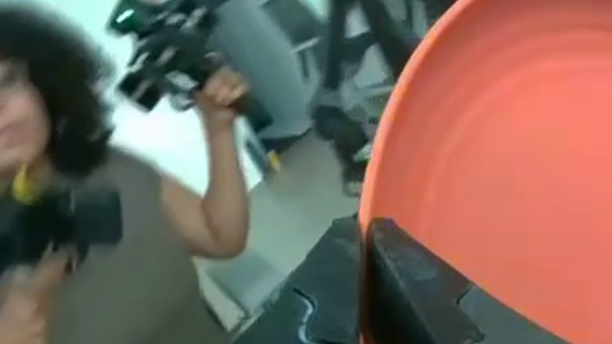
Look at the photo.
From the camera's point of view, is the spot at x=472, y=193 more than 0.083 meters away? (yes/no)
yes

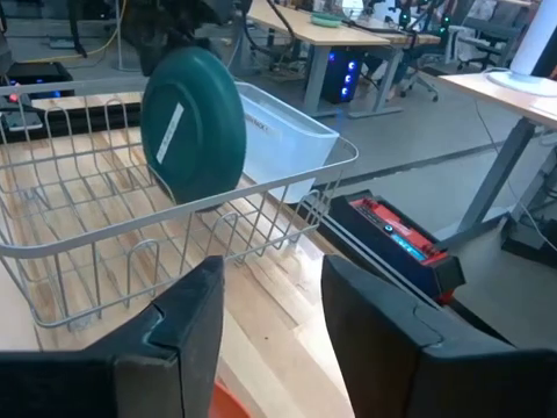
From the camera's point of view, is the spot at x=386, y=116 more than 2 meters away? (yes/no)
yes

